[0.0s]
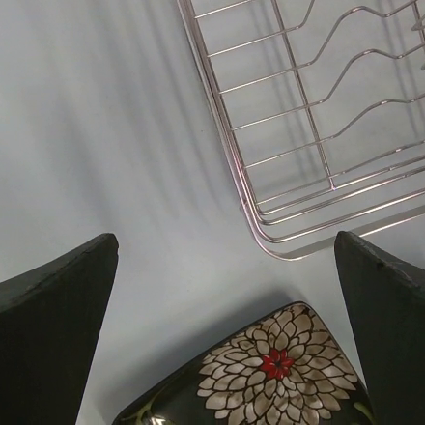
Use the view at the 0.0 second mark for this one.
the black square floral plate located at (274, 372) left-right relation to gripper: right
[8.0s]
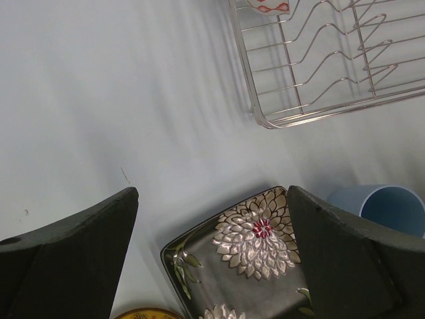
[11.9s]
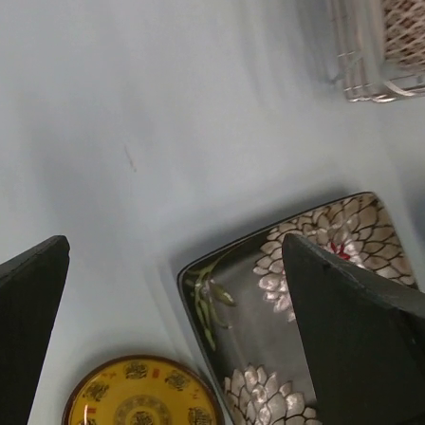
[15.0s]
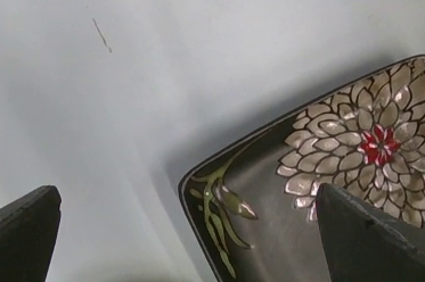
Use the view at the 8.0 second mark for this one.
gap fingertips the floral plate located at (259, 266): 25.9 centimetres
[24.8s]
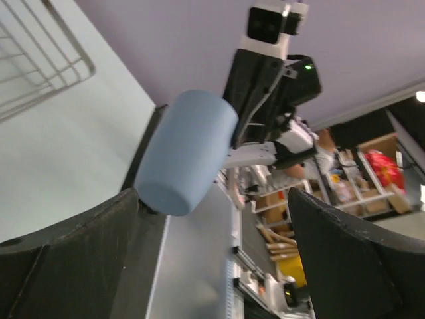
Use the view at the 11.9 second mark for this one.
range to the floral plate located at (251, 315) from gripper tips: 21.9 centimetres
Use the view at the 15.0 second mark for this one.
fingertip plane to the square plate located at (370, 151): 11.0 centimetres
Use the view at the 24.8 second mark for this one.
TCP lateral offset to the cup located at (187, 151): left by 2.1 centimetres
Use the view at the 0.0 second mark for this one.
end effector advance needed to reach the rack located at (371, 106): 18.3 centimetres
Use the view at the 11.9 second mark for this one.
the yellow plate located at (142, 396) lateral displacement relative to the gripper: left by 3.2 centimetres
